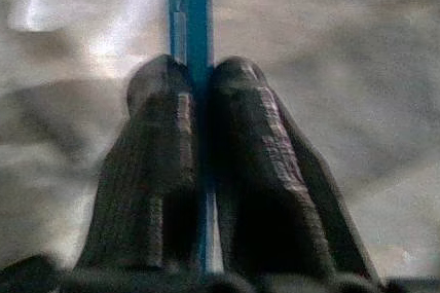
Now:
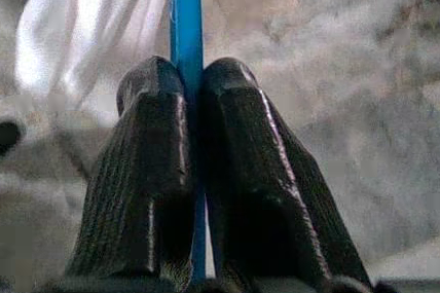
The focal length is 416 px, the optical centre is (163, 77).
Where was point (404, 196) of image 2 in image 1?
[388, 129]
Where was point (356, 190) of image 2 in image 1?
[340, 126]
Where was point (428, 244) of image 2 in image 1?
[411, 174]
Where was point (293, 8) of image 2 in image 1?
out of view
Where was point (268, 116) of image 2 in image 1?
on the gripper
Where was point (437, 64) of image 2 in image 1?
out of view
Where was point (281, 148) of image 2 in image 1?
on the gripper
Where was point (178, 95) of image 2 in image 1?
on the gripper
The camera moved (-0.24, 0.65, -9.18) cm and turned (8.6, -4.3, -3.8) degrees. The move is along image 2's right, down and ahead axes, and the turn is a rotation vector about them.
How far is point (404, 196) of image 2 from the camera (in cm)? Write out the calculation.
In image 1: (388, 129)
Lens distortion: small
Without the rotation = (388, 129) rotated by (-8.6, 4.3, 3.8) degrees = (432, 215)
Shift in x = 432 − 404 = 28 px
Pixels from centre = 432 − 163 = 269 px
Depth = (focal length × move right − pixels from centre × move ahead) ÷ shift = (416 × (-0.24) − 269 × (-9.18)) ÷ 28 = (-99.84 − (-2469.42)) ÷ 28 = 2369.58 ÷ 28 = 84.6 cm
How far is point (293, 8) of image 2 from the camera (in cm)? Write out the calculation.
In image 1: out of view, so can't triangulate
Depth by eye ≈ 100.7 cm
